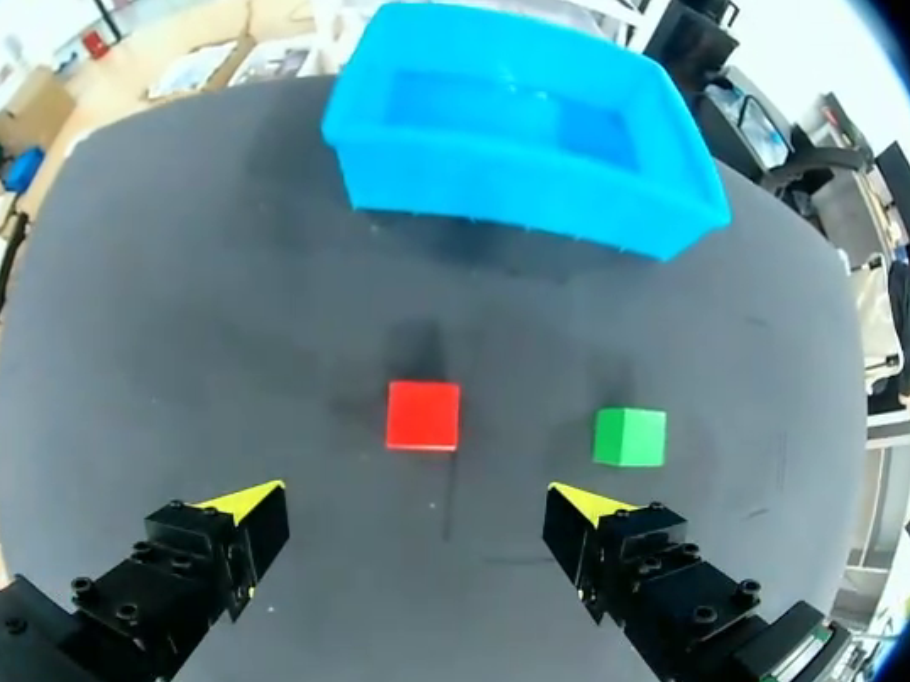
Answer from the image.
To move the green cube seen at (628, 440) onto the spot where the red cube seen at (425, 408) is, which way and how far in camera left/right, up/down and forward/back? left by 0.103m, then up by 0.020m, then forward by 0.001m
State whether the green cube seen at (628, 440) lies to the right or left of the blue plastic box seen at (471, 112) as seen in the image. right
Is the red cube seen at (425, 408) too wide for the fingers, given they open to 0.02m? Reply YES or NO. YES
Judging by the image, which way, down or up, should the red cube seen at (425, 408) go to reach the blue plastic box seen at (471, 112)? up
